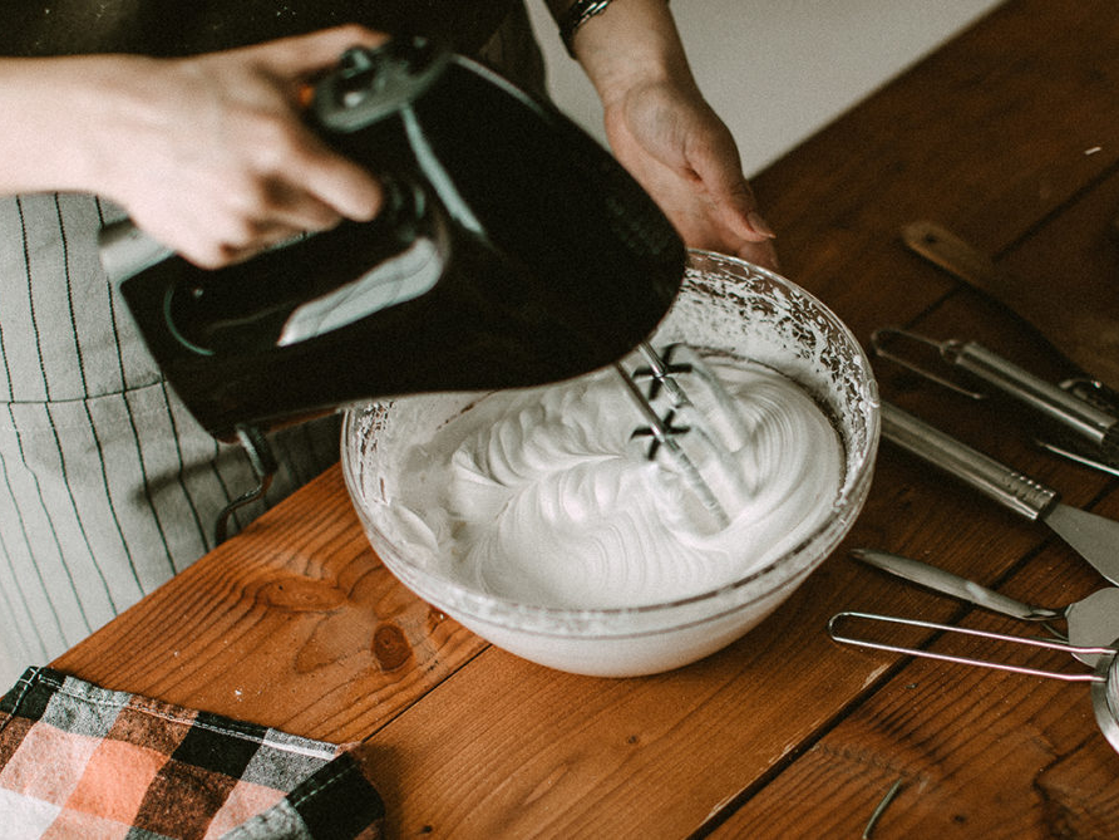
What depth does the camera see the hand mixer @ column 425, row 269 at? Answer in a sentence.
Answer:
The hand mixer @ column 425, row 269 sits 554 millimetres from the camera.
